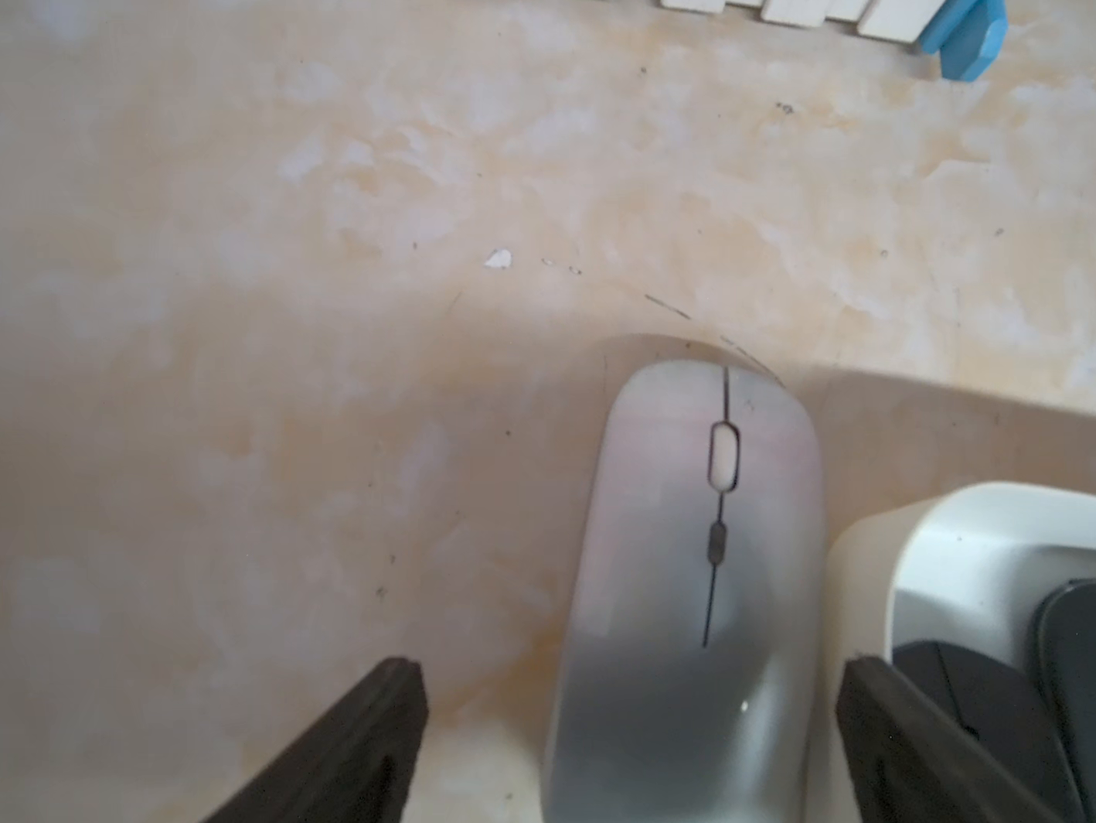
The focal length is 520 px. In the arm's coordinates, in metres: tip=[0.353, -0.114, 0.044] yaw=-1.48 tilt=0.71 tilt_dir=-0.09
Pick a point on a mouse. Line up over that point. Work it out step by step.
Mouse: pixel (672, 770)
Where the gripper would land: (613, 666)
Gap right in the picture: about 0.012 m
Gap up in the picture: about -0.020 m
Picture right, in the arm's axes = (cos(yaw), sin(yaw)) = (cos(-1.48), sin(-1.48)) = (0.091, -0.996)
Picture up, in the arm's axes = (-sin(yaw), cos(yaw)) = (0.996, 0.091)
Move = gap right * picture right + gap up * picture up = 0.012 * (0.091, -0.996) + (-0.020) * (0.996, 0.091) = (-0.019, -0.014) m
Target = tip + move = (0.353, -0.114) + (-0.019, -0.014) = (0.334, -0.128) m
Distance to move = sqrt((-0.019)^2 + (-0.014)^2) = 0.024 m
Lined up already (within 0.02 m)? 0.024 >= 0.02, so no
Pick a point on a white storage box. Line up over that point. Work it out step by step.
White storage box: pixel (951, 566)
Where the gripper would land: (613, 666)
Gap right in the picture: about 0.095 m
Gap up in the picture: about 0.015 m
Picture right, in the arm's axes = (cos(yaw), sin(yaw)) = (cos(-1.48), sin(-1.48)) = (0.091, -0.996)
Picture up, in the arm's axes = (-sin(yaw), cos(yaw)) = (0.996, 0.091)
Move = gap right * picture right + gap up * picture up = 0.095 * (0.091, -0.996) + 0.015 * (0.996, 0.091) = (0.024, -0.093) m
Target = tip + move = (0.353, -0.114) + (0.024, -0.093) = (0.377, -0.207) m
Distance to move = sqrt(0.024^2 + (-0.093)^2) = 0.096 m
Lined up already (within 0.02 m)? 0.096 >= 0.02, so no
